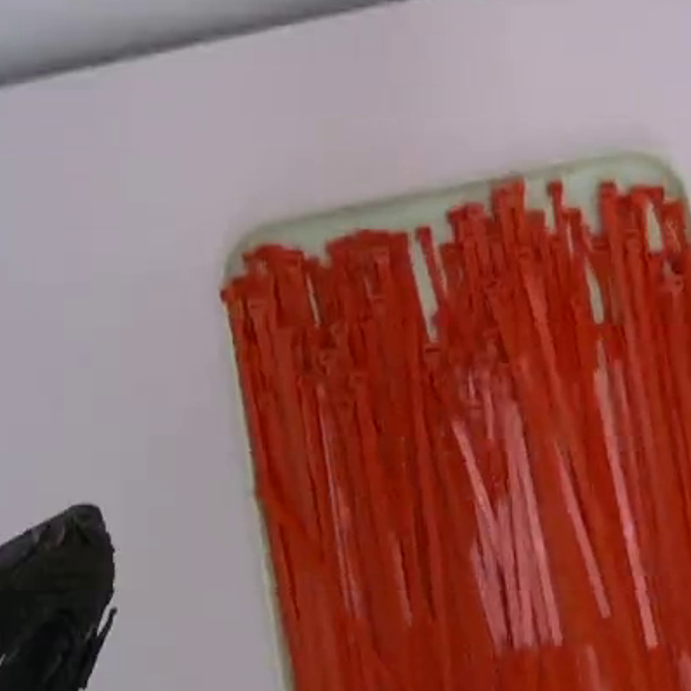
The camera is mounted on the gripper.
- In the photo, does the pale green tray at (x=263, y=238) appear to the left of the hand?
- Yes
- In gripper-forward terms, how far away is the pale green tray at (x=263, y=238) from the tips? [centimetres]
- ~28.8 centimetres
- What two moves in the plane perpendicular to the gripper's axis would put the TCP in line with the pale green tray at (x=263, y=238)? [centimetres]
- Left 10.1 centimetres, down 7.0 centimetres
